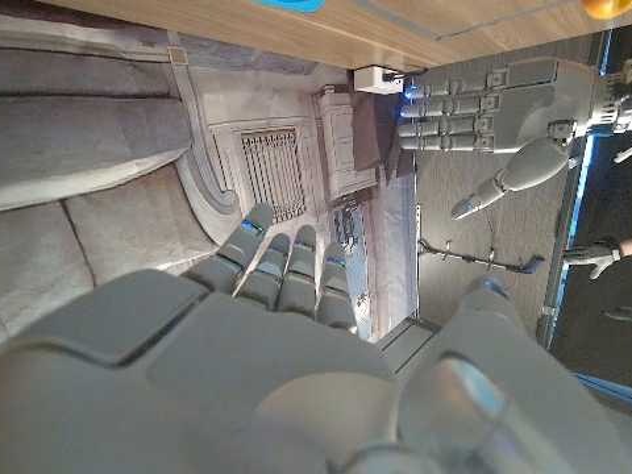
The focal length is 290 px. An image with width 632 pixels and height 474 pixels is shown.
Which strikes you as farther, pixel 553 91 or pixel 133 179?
pixel 133 179

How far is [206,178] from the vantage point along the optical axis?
22.41 inches

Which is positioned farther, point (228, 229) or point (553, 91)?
point (228, 229)

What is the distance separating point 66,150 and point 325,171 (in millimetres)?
499

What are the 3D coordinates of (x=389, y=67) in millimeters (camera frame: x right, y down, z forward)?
(195, -411, 764)

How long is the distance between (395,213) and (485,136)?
674 millimetres

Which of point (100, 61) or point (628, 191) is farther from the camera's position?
point (628, 191)

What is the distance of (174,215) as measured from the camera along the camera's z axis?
54.8cm

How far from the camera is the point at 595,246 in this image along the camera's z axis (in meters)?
1.171

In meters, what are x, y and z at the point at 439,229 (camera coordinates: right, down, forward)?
(0.846, -0.044, 1.927)

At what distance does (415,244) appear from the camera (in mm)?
1104

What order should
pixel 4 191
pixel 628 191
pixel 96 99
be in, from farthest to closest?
pixel 628 191 > pixel 96 99 > pixel 4 191

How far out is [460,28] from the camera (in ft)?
1.666

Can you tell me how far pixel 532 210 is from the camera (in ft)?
4.951

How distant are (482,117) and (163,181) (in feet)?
1.625

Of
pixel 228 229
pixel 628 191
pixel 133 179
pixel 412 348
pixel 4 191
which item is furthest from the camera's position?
pixel 412 348

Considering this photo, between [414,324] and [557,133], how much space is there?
2.200 metres

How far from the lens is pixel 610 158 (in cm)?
124.8

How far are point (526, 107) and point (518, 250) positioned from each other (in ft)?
5.410

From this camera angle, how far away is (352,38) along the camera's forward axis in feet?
1.816

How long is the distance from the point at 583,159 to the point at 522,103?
1.512 metres

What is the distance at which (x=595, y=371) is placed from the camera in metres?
1.464

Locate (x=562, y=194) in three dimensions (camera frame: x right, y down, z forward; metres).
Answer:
(1.268, -0.202, 1.397)
